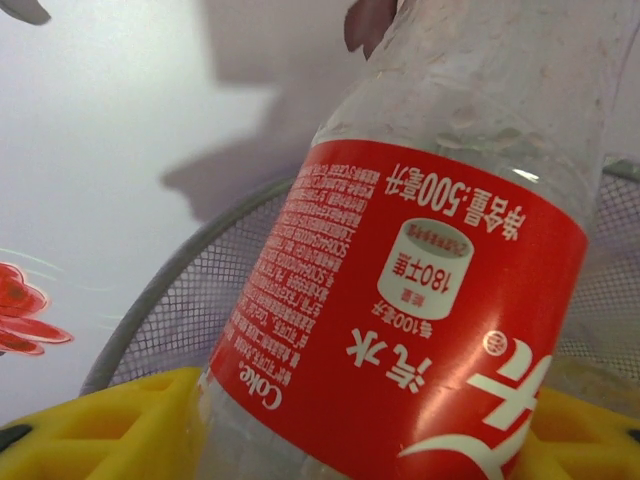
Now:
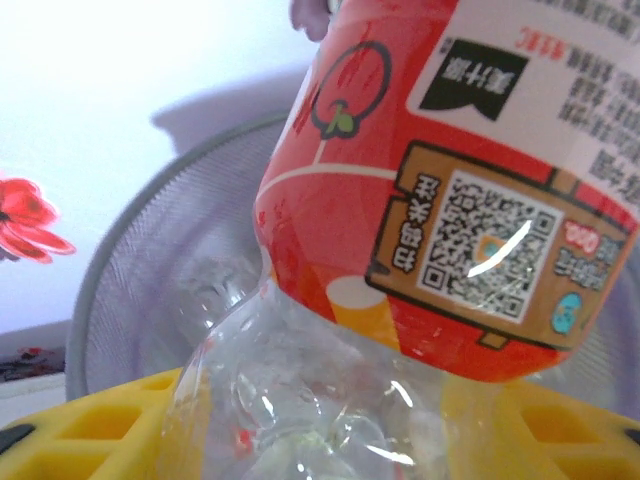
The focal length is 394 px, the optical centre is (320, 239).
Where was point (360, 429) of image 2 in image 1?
out of view
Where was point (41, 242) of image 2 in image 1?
[29, 333]
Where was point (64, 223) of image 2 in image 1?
[55, 309]
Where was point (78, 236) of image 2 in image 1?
[75, 322]
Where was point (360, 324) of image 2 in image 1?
out of view
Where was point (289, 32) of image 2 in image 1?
[342, 55]
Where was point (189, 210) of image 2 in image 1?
[214, 299]
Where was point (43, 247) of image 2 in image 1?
[32, 338]
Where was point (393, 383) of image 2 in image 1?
out of view
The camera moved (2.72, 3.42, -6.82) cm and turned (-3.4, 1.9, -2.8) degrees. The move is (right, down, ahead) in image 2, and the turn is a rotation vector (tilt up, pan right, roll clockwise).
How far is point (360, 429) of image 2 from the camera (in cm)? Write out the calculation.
Match in image 1: out of view, so can't triangulate
Depth by eye ~ 7.0 cm
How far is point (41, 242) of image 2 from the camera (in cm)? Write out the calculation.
Match in image 1: (29, 333)
Lens distortion: small
Without the rotation = (29, 333) rotated by (3.4, -1.9, 2.8) degrees = (8, 296)
Parallax in y = 296 - 242 = 54 px
Pixels from centre = 296 - 239 = 57 px
Depth = (focal length * move down - pixels from centre * move ahead) / parallax = (394 * 3.42 - 57 * (-6.82)) / 54 = (1347.48 - (-388.74)) / 54 = 1736.22 / 54 = 32.2 cm
